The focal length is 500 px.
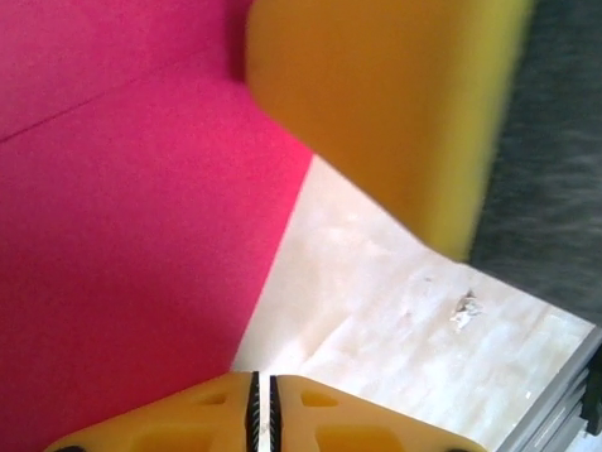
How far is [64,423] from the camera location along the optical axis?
7.3 centimetres

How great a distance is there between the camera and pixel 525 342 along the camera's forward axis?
207mm

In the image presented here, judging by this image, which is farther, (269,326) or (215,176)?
(269,326)

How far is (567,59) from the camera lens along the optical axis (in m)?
0.046

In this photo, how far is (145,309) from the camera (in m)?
0.077

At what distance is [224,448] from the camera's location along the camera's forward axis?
0.064 meters

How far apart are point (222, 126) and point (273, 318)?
0.135 ft

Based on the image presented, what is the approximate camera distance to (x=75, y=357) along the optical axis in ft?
0.234

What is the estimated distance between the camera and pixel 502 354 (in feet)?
0.638

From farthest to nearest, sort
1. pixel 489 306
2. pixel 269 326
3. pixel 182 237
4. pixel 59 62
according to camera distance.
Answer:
pixel 489 306 → pixel 269 326 → pixel 182 237 → pixel 59 62

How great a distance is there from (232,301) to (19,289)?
37mm

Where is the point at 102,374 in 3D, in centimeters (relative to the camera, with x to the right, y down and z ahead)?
(-3.1, 2.3, 7.5)

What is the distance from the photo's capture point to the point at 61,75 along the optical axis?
58 mm

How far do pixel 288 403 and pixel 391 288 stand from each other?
55 millimetres

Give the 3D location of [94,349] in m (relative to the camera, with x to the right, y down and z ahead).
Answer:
(-0.031, 0.019, 0.073)

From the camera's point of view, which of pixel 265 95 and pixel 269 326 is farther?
pixel 269 326

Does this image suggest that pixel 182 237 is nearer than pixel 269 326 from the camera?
Yes

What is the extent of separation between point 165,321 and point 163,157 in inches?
1.08

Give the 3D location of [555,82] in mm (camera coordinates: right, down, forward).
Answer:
(23, -13, 47)

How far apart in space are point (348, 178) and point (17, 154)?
0.134 ft

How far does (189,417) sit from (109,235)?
0.029m

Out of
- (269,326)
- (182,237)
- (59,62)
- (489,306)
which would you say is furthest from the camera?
(489,306)

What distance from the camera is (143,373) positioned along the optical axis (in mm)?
81
